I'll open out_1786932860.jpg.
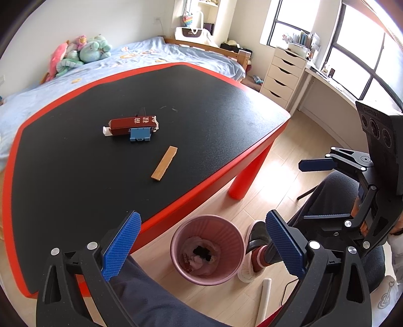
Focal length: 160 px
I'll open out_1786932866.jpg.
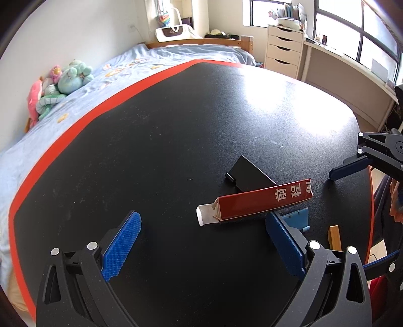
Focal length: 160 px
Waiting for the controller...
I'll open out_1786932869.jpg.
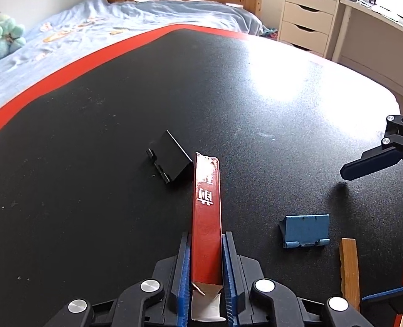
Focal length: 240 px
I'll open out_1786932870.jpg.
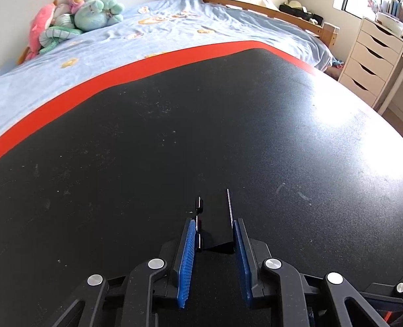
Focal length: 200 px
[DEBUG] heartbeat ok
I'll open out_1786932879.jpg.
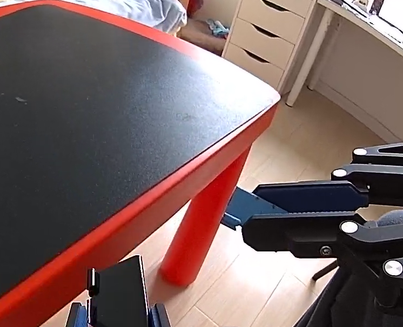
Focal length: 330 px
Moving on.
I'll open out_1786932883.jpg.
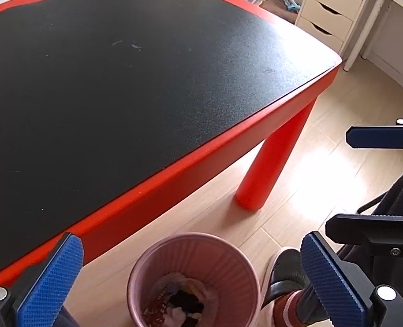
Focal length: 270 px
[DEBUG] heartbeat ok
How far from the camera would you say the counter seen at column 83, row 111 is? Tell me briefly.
Close to 21.2 centimetres.
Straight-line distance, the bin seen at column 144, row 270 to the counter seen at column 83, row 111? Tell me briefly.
About 31.4 centimetres, straight-line.
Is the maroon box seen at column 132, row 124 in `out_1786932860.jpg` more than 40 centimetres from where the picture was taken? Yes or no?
No.
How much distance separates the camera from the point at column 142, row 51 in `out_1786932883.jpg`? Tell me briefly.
Approximately 28.4 centimetres.
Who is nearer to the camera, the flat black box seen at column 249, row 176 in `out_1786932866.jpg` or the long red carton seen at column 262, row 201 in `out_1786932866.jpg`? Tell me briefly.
the long red carton
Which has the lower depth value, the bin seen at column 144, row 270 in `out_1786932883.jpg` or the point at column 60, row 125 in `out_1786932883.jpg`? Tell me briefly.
Looks like the point at column 60, row 125 in `out_1786932883.jpg`.
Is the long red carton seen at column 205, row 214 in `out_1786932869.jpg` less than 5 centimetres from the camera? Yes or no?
No.
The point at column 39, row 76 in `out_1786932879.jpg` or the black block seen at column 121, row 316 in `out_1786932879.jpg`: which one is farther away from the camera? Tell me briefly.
The more distant is the point at column 39, row 76 in `out_1786932879.jpg`.
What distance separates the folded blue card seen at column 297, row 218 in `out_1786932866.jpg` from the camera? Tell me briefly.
10.0 centimetres, roughly.
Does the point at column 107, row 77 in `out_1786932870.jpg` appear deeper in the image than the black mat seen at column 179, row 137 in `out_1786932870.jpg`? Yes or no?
Yes.
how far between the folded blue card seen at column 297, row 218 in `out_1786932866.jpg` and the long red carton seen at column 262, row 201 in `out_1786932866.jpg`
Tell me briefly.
I'd say 3.5 centimetres.
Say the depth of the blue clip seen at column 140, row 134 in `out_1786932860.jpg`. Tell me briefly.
21.8 centimetres or so.
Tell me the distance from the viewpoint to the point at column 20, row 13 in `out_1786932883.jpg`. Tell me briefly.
That's 32.9 centimetres.
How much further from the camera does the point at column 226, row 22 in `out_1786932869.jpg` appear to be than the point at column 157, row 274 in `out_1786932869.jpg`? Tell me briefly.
The point at column 226, row 22 in `out_1786932869.jpg` sits 66.2 centimetres further back.
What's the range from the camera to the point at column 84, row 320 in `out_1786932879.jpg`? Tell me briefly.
It's 10.0 centimetres away.
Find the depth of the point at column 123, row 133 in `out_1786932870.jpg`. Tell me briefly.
Maybe 21.9 centimetres.
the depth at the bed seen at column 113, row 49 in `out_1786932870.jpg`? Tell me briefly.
That's 57.1 centimetres.
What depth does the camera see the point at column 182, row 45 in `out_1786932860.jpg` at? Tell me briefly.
Around 110.3 centimetres.
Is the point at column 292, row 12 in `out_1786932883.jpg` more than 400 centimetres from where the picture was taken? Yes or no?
No.
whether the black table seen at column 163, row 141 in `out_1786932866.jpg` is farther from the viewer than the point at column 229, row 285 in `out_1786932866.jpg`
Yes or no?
Yes.
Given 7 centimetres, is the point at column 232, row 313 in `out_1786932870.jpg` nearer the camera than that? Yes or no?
No.
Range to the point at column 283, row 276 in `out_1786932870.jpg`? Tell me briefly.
Estimated at 6.4 centimetres.
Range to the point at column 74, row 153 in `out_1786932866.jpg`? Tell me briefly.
Its depth is about 18.4 centimetres.
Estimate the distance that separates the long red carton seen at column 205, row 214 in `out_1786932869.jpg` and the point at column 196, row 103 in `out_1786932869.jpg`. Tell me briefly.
It comes to 15.9 centimetres.
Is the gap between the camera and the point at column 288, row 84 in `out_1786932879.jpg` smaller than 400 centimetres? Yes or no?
Yes.
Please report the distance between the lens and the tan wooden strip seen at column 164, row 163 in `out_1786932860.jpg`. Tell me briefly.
I'd estimate 19.9 centimetres.
